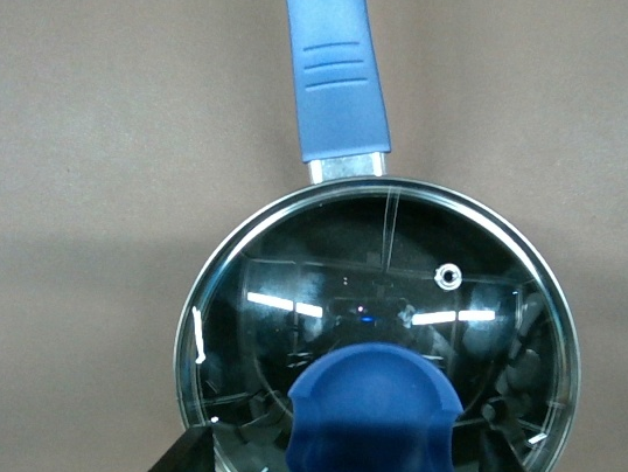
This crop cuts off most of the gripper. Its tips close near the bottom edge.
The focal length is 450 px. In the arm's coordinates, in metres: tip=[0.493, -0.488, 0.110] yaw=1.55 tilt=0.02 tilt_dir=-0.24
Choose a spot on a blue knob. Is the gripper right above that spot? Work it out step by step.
Blue knob: at (376, 408)
Where the gripper would land: (347, 455)
Error right in the picture ≈ 0.011 m
Error up in the picture ≈ 0.024 m
Picture right, in the arm's axes = (cos(yaw), sin(yaw)) = (cos(1.55), sin(1.55)) = (0.021, 1.000)
Picture up, in the arm's axes = (-sin(yaw), cos(yaw)) = (-1.000, 0.021)
Move = error right × picture right + error up × picture up = 0.011 × (0.021, 1.000) + 0.024 × (-1.000, 0.021) = (-0.024, 0.012) m
New position = tip + move = (0.493, -0.488) + (-0.024, 0.012) = (0.469, -0.476) m
Distance to move = √((-0.024)² + 0.012²) = 0.027 m
Lined up (within 0.02 m)? 0.027 ≥ 0.02, so no
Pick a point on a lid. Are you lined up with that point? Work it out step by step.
Lid: at (402, 264)
Where the gripper would land: (347, 455)
Error right in the picture ≈ 0.023 m
Error up in the picture ≈ 0.066 m
Picture right, in the arm's axes = (cos(yaw), sin(yaw)) = (cos(1.55), sin(1.55)) = (0.021, 1.000)
Picture up, in the arm's axes = (-sin(yaw), cos(yaw)) = (-1.000, 0.021)
Move = error right × picture right + error up × picture up = 0.023 × (0.021, 1.000) + 0.066 × (-1.000, 0.021) = (-0.066, 0.024) m
New position = tip + move = (0.493, -0.488) + (-0.066, 0.024) = (0.427, -0.464) m
Distance to move = √((-0.066)² + 0.024²) = 0.070 m
Lined up (within 0.02 m)? 0.070 ≥ 0.02, so no
